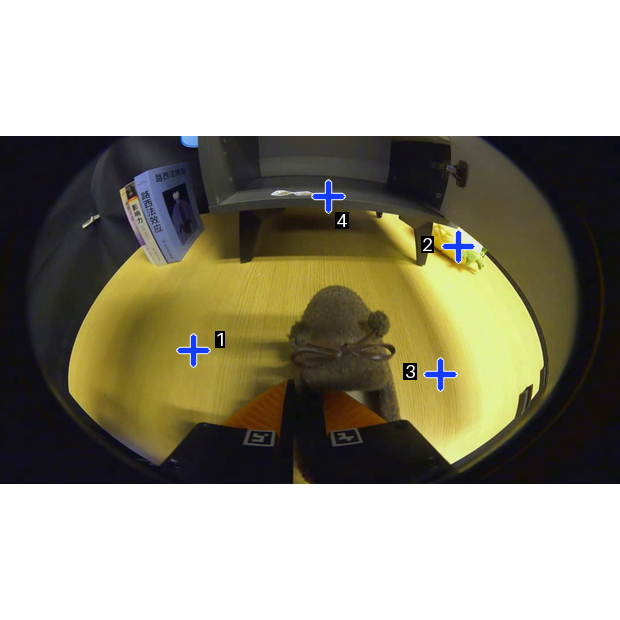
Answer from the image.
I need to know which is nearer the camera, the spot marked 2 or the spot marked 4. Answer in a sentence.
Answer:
The spot marked 4 sits closer.
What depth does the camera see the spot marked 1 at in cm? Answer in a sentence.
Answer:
Its depth is about 18.5 cm.
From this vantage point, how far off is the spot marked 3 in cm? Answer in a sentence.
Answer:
It's about 16.5 cm away.
